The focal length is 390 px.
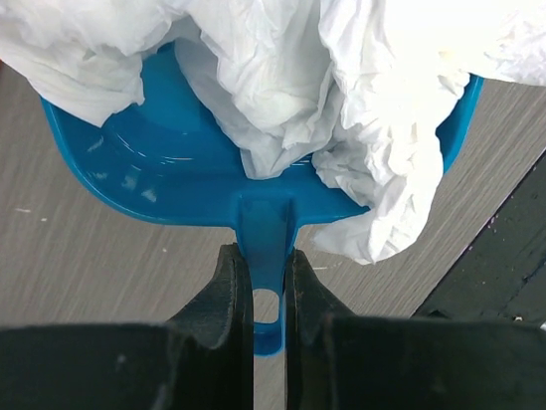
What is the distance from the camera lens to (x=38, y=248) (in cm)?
33.0

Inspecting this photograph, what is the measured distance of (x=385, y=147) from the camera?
9.3 centimetres

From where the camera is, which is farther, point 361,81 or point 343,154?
point 343,154

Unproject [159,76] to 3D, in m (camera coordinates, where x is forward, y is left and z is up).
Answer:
(0.120, 0.035, 0.040)

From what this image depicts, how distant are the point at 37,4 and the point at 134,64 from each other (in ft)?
0.07

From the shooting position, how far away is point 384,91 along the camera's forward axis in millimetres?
86

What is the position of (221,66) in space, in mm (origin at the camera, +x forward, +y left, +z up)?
(90, 12, 32)

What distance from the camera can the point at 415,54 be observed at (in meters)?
0.09

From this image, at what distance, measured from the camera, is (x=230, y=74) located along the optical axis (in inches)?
3.57

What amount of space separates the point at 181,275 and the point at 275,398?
0.16 meters

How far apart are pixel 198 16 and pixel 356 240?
0.228 ft

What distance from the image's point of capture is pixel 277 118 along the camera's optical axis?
10.2cm

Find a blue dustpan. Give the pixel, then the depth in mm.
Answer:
(157,180), 127 mm

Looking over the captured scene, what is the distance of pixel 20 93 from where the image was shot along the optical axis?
0.29 metres

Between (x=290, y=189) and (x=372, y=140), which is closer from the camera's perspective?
(x=372, y=140)

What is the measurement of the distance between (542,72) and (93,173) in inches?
4.71

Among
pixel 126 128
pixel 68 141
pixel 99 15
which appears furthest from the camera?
pixel 126 128

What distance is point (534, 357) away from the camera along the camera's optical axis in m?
0.03
